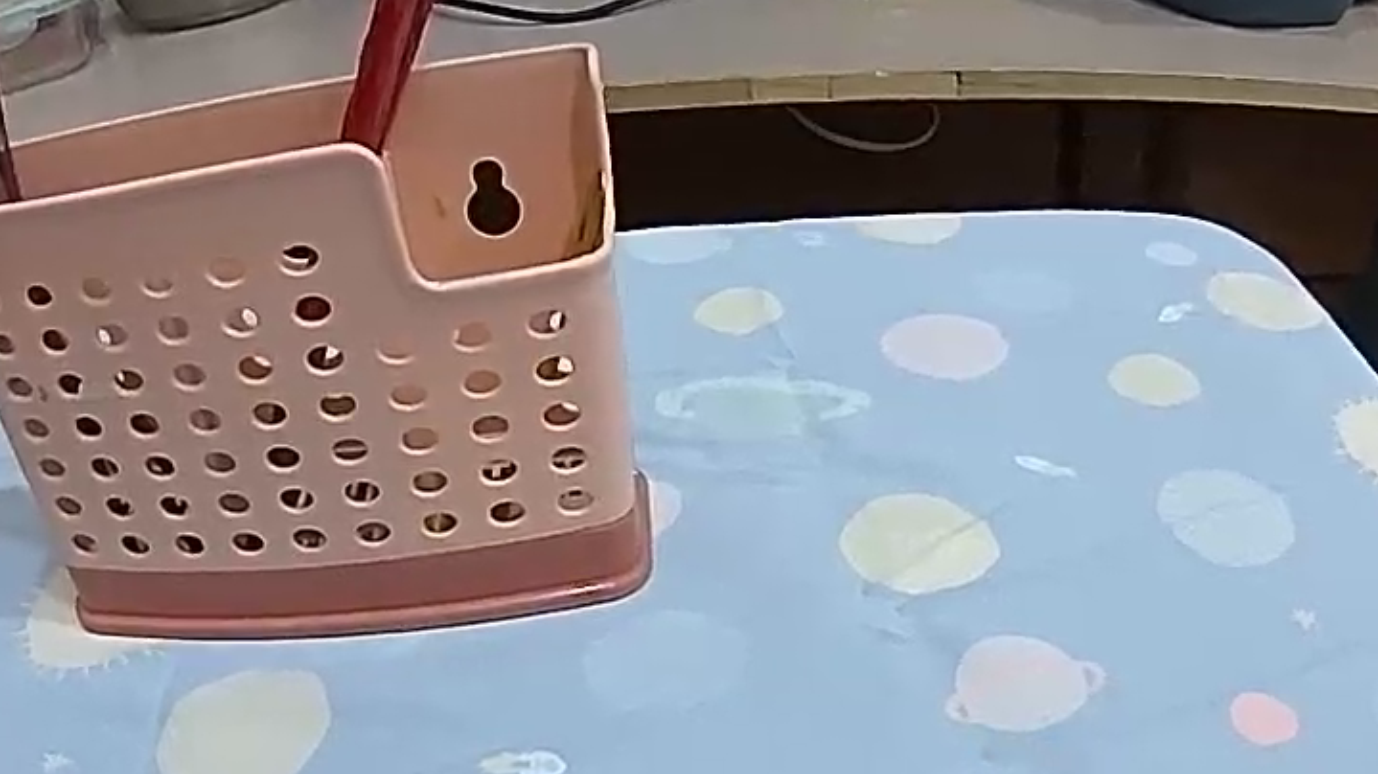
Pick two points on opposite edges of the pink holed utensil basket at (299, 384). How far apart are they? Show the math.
Actual span: about 15.8 cm
Edge pixels: (252, 96), (332, 633)
Span in the image = sqrt((332 - 252)^2 + (633 - 96)^2) = 543 px
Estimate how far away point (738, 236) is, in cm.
51.6
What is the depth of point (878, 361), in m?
0.420
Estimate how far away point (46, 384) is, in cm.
30.8
